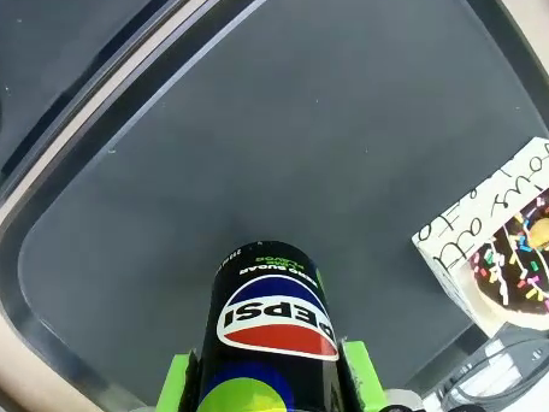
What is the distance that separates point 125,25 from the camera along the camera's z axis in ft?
0.665

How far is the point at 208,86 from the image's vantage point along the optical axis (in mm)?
216

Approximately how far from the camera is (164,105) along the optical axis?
0.216 m

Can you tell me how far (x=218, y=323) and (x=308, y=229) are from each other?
4.32 inches

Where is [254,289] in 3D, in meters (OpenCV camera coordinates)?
(-0.007, 0.029, 0.150)

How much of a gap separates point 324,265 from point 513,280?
0.345 ft

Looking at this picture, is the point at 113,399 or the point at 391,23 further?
the point at 113,399

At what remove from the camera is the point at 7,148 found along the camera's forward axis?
0.210 m

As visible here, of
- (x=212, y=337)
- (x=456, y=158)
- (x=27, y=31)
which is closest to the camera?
(x=212, y=337)

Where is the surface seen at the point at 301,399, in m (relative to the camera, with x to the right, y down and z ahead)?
(0.007, 0.048, 0.102)

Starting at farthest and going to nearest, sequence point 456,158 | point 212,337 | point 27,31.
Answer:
point 456,158 → point 27,31 → point 212,337

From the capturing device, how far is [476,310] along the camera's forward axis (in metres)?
0.205

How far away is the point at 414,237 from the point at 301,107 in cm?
9.9

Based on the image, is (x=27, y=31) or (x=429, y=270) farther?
(x=429, y=270)

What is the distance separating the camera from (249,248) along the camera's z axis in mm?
182

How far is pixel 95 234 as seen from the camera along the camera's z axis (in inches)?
8.96

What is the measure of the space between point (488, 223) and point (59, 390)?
28.5 centimetres

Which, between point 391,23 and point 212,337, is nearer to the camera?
point 212,337

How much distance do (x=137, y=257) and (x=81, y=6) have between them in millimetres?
141

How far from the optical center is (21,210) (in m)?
0.218

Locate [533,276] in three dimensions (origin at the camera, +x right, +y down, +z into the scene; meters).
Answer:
(0.123, 0.031, 0.179)

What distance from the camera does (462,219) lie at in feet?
0.745

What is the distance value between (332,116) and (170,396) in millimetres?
163
